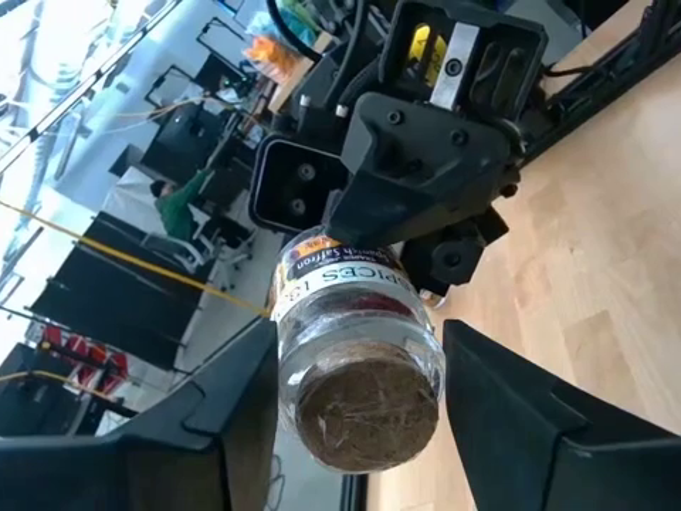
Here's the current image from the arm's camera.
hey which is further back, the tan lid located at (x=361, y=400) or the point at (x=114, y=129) the point at (x=114, y=129)
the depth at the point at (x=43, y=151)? 172.7 inches
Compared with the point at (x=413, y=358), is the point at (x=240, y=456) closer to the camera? yes
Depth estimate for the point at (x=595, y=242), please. 20.0 inches
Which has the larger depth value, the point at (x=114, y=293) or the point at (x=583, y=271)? the point at (x=114, y=293)
